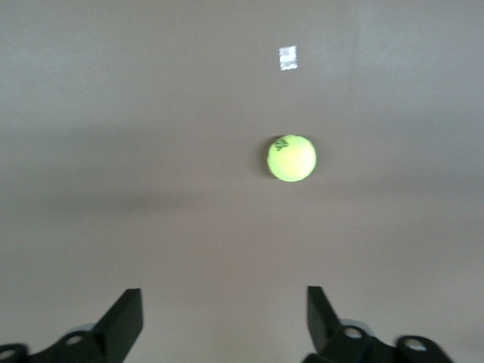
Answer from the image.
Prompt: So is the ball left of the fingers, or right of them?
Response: right

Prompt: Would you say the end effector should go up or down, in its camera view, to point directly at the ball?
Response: up

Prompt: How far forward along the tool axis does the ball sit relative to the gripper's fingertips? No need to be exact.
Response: 26 cm

